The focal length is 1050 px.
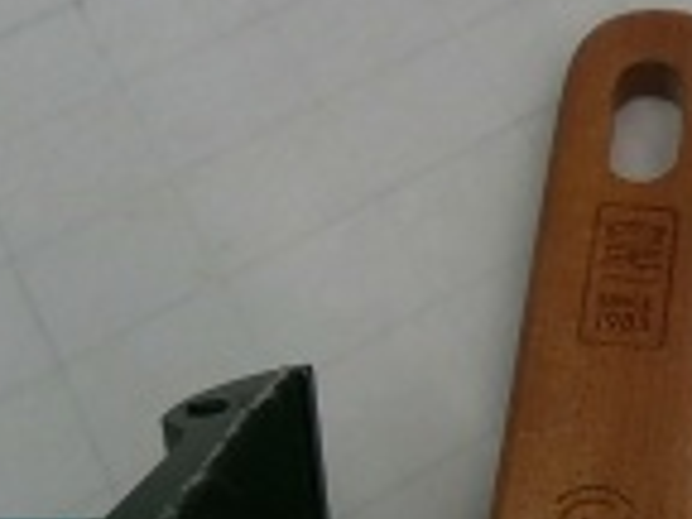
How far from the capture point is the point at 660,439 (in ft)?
0.372

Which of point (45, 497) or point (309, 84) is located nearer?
point (45, 497)

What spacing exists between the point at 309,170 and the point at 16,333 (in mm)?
45

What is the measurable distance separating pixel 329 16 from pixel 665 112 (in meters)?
0.055

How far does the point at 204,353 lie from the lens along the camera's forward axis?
0.147 meters

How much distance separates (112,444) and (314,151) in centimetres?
4.9

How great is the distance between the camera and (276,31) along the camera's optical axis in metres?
0.172

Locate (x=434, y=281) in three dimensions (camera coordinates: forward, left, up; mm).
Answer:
(143, -12, -3)

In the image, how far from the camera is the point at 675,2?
0.157 m

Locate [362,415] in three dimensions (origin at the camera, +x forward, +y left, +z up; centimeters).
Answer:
(13.6, -0.2, -2.0)

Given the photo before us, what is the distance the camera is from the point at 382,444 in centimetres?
13.4

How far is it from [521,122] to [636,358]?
0.153ft

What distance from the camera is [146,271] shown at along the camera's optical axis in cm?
15.6

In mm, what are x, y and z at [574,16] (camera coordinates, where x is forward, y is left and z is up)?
(160, -35, 37)

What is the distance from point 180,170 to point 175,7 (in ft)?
0.101

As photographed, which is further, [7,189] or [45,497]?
[7,189]

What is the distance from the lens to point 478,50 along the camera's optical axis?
0.161m

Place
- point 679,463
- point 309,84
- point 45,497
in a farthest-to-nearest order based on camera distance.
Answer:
point 309,84, point 45,497, point 679,463

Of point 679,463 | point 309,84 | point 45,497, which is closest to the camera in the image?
point 679,463

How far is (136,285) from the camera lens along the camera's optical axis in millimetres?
155

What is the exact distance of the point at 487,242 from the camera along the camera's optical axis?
144 mm
